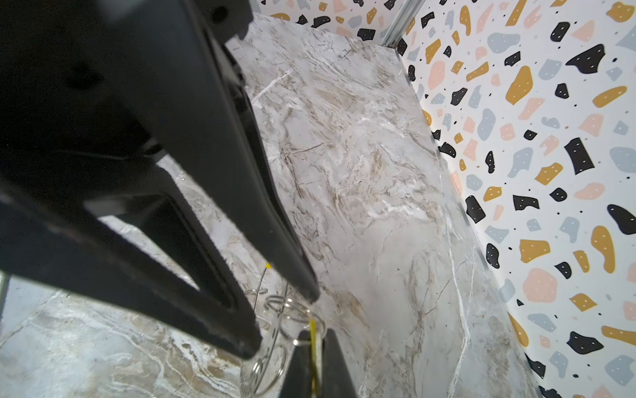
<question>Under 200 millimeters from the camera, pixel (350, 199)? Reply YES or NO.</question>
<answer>NO.</answer>
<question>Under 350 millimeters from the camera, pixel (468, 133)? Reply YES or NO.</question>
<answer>NO.</answer>
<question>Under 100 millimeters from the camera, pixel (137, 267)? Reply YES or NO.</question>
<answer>YES.</answer>
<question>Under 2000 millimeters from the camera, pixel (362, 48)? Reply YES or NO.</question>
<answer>YES.</answer>
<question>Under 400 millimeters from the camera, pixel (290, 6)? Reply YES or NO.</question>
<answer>NO.</answer>
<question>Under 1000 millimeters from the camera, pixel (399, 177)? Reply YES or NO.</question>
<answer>YES.</answer>
